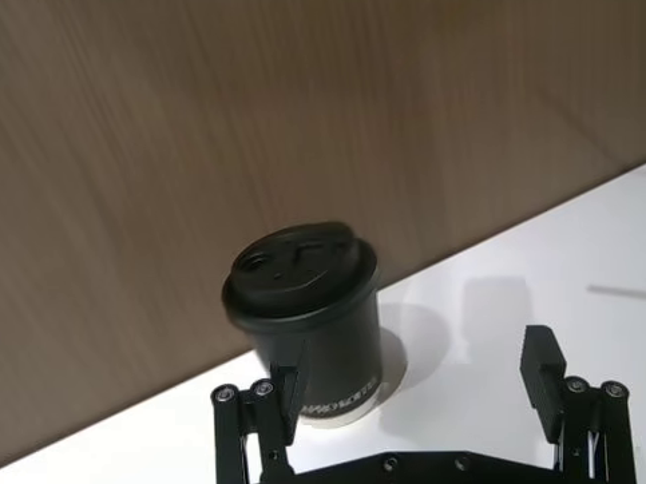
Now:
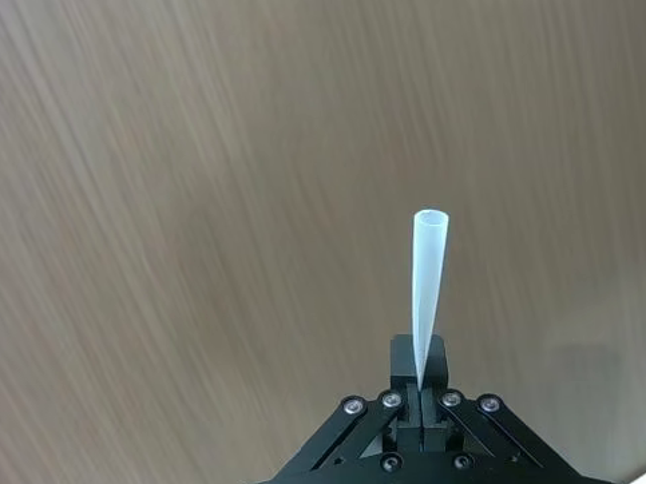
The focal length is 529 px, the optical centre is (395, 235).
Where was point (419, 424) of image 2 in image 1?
moved
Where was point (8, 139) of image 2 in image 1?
out of view
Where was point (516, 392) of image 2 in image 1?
[427, 87]
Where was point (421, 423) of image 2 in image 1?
moved
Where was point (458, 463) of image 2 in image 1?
on the gripper
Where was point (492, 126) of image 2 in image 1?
out of view
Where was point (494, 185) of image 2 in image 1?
out of view
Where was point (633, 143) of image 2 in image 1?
out of view
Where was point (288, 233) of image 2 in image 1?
out of view
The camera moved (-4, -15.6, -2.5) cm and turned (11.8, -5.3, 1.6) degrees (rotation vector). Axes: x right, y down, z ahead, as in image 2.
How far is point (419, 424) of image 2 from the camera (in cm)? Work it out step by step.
In image 1: it moved, so can't triangulate
Depth ≈ 15.7 cm
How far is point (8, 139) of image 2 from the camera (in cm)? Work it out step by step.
In image 1: out of view, so can't triangulate
Depth ≈ 25.9 cm
